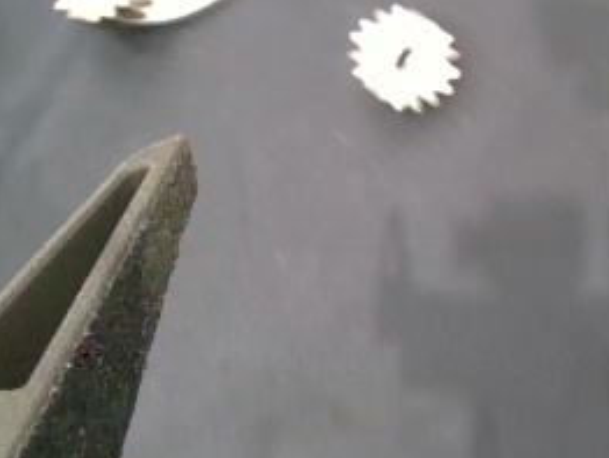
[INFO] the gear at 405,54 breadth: 5.0cm
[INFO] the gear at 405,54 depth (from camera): 33.6cm
